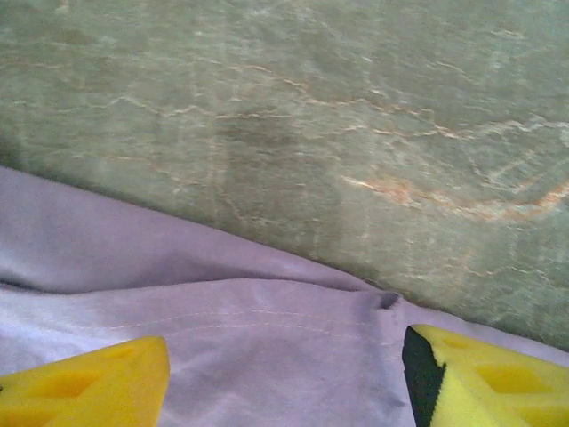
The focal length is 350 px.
If you measured straight from point (47, 236) to point (401, 291) with a ruler, what would you get?
A. 327 mm
B. 77 mm
C. 159 mm
D. 38 mm
C. 159 mm
distance from camera to point (315, 133)?
A. 38 mm
B. 285 mm
C. 74 mm
D. 146 mm
D. 146 mm
In this image, is point (329, 143) over 300 mm away from the camera?
A. Yes
B. No
B. No
how far point (315, 133) from point (302, 175)
A. 18 mm
B. 34 mm
A. 18 mm
From where this photo was taken, how far away is point (302, 175)?
A. 260 mm
B. 149 mm
B. 149 mm
Point (476, 24) — depth?
A. 74 mm
B. 141 mm
B. 141 mm
Estimate the distance from the camera to point (401, 291).
A. 164 mm
B. 367 mm
C. 245 mm
A. 164 mm
